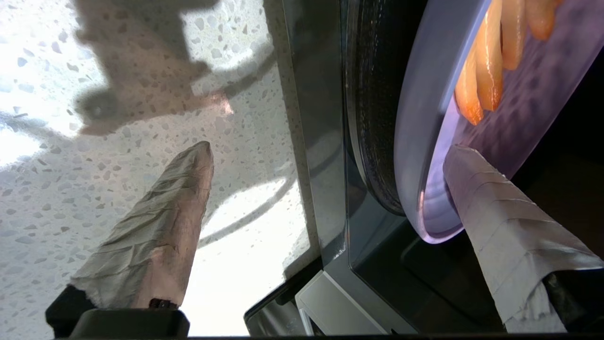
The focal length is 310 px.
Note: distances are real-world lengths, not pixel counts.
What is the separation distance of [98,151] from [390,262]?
178 millimetres

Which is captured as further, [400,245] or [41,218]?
[400,245]

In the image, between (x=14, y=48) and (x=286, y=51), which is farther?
(x=286, y=51)

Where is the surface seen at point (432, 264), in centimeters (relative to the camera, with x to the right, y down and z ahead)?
(8.4, 5.8, 20.0)

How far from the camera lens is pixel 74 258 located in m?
0.13

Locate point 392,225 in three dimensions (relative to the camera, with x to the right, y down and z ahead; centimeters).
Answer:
(6.2, 3.5, 21.2)

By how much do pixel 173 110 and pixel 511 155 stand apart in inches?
8.54

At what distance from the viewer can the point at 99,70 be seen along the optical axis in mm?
104

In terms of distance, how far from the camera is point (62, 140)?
108mm

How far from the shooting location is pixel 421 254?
0.21 m

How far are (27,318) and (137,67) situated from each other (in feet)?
0.40

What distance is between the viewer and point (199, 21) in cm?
11.7

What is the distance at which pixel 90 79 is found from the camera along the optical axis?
10.4 centimetres

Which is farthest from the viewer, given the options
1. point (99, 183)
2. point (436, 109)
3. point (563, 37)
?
point (563, 37)

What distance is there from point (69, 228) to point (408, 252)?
19.0 centimetres

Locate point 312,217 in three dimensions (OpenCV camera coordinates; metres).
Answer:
(0.008, 0.034, 0.248)

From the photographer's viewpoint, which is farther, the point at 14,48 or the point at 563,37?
the point at 563,37

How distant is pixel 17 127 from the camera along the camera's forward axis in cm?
9.8

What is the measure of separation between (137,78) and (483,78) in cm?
14.5

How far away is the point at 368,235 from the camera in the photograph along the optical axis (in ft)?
0.65

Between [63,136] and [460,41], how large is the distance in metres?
0.13

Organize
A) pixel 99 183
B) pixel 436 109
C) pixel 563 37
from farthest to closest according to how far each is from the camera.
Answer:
pixel 563 37 → pixel 99 183 → pixel 436 109

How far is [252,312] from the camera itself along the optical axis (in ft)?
0.87
